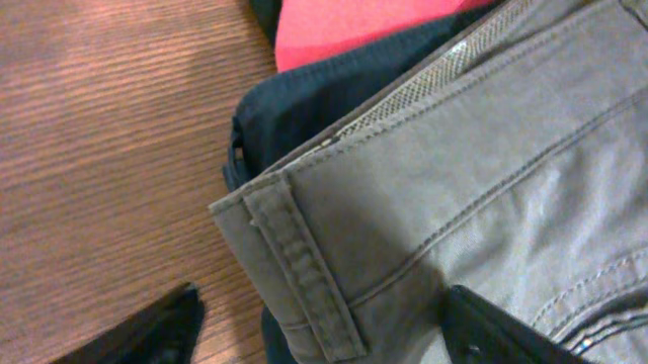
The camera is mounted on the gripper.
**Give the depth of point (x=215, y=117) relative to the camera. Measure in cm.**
13.8 cm

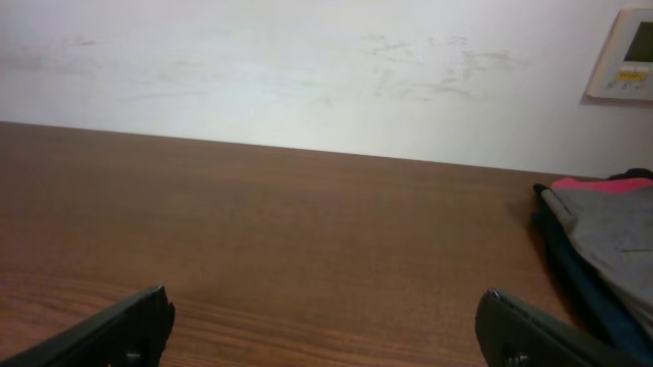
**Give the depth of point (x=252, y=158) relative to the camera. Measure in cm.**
59.3 cm

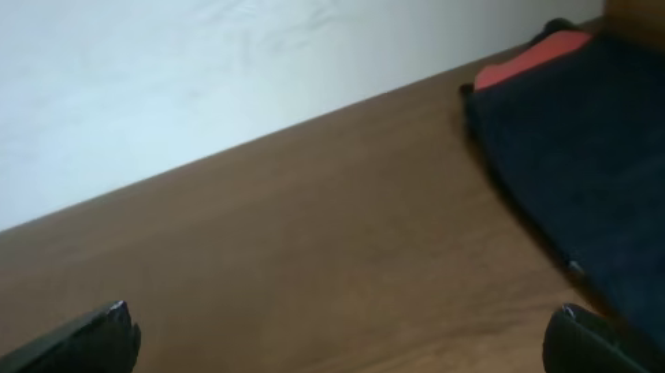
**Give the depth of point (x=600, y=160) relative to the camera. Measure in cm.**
40.3 cm

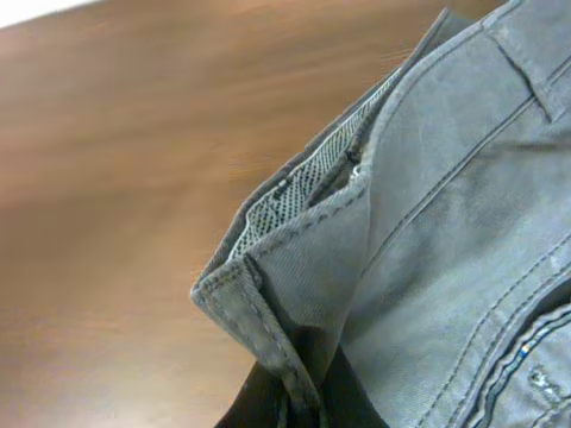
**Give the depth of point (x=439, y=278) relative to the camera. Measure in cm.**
21.3 cm

